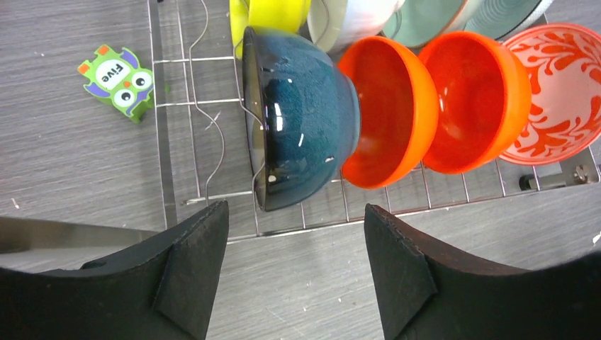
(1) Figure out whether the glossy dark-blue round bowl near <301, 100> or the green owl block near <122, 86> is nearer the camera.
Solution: The glossy dark-blue round bowl sits closer.
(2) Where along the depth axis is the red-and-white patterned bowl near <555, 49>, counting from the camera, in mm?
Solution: The red-and-white patterned bowl near <555, 49> sits about 254 mm away.
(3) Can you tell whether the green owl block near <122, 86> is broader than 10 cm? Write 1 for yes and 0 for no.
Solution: 0
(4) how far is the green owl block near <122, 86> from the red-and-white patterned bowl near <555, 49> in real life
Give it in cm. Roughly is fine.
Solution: 38 cm or so.
